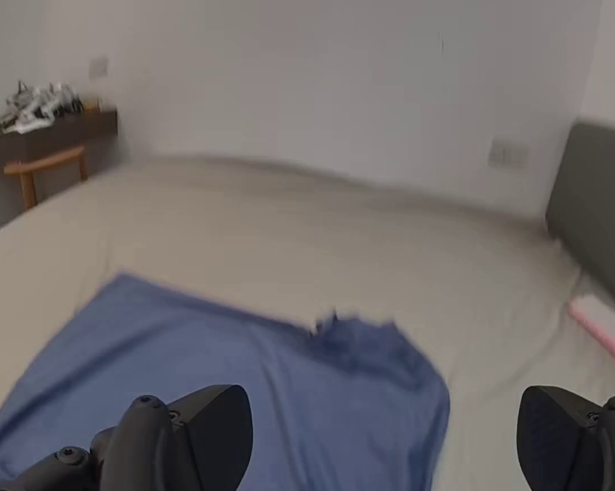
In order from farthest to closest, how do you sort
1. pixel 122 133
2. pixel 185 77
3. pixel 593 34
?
pixel 122 133 > pixel 185 77 > pixel 593 34

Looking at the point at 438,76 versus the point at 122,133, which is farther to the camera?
the point at 122,133

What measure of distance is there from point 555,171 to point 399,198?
0.73 m

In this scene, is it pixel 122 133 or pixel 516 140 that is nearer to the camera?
pixel 516 140

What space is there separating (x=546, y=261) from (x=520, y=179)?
0.45 m

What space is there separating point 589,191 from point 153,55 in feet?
6.88

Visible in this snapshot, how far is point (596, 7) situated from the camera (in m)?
0.71

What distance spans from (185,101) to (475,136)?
1.37 m

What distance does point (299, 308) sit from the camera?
65.2 cm

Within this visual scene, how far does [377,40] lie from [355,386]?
1.25 meters

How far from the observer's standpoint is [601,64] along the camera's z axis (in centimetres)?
79.4

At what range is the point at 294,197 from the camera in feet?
4.10

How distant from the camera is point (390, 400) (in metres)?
0.45

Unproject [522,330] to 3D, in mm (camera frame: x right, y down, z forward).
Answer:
(473, 197, 591)

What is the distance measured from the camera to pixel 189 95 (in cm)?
143.3

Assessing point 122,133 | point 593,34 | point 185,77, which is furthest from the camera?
point 122,133

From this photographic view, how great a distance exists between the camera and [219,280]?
28.54 inches

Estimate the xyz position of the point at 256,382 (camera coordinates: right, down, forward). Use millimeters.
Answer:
(-87, 209, 472)

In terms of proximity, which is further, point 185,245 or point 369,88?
point 369,88

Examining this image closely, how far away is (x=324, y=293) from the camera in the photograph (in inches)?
27.74

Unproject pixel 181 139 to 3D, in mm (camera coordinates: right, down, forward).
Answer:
(-668, -530, 1545)

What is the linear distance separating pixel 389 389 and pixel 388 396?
0.047 ft

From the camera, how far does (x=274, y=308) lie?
2.124 feet
